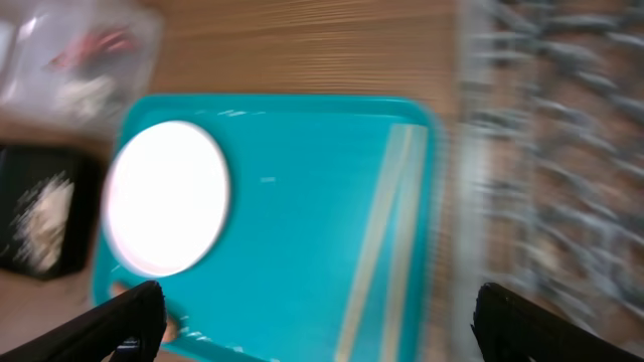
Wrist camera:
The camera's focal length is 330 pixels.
Question: How big is the sideways gap from the hand to the chopsticks at (381,236), and which way?
Answer: The left/right displacement of the chopsticks at (381,236) relative to the tool tip is 59 mm to the right.

Question: Let me know the depth of the chopsticks at (381,236).
Answer: The chopsticks at (381,236) has a depth from the camera of 317 mm.

